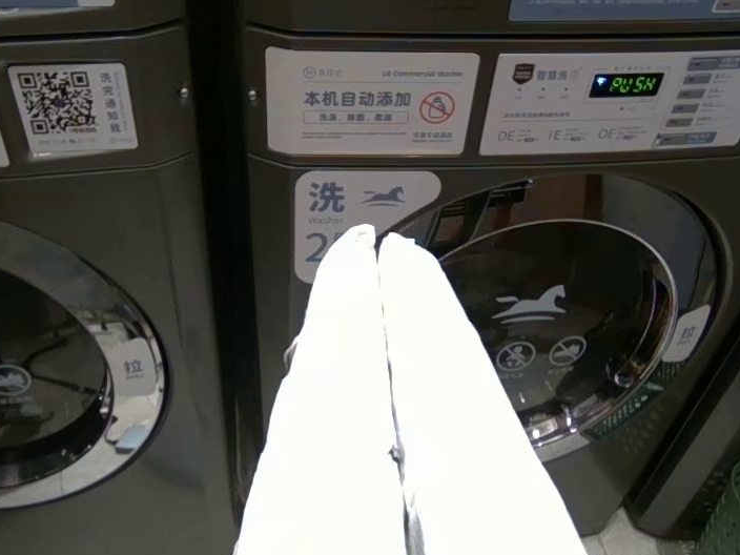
In this image, the depth of the spot at pixel (669, 227) is roughly 33.2 in.
In this photo, of the spot at pixel (552, 214) and the spot at pixel (415, 45), the more distant one is the spot at pixel (552, 214).
The range offset of the spot at pixel (570, 385) beyond the spot at pixel (612, 125) is 12.4 in.
The nearer to the camera, of the spot at pixel (594, 61) and the spot at pixel (645, 373), is the spot at pixel (594, 61).
